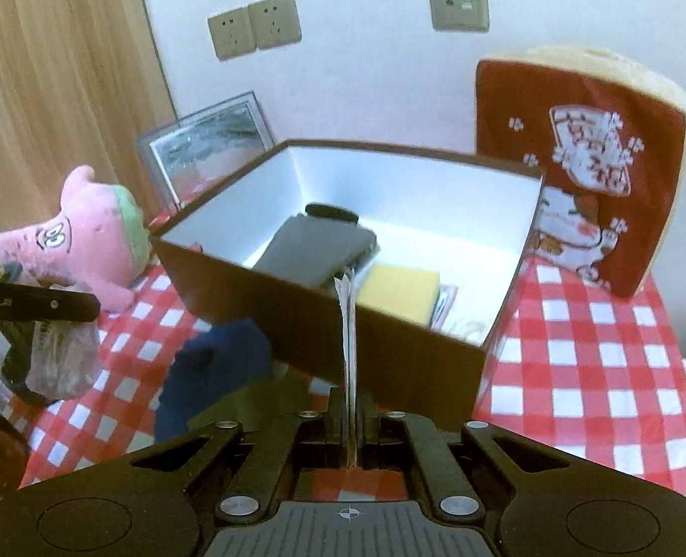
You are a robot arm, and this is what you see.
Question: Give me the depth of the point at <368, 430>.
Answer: 95 mm.

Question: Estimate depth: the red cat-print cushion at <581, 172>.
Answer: 306 mm.

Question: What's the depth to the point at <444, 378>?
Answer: 222 mm.

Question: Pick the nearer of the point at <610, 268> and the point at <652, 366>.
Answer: The point at <652, 366>.

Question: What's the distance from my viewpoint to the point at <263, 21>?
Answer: 513 mm.

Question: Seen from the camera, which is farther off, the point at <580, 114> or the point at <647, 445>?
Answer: The point at <580, 114>.

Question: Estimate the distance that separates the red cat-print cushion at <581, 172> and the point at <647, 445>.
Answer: 260 mm.

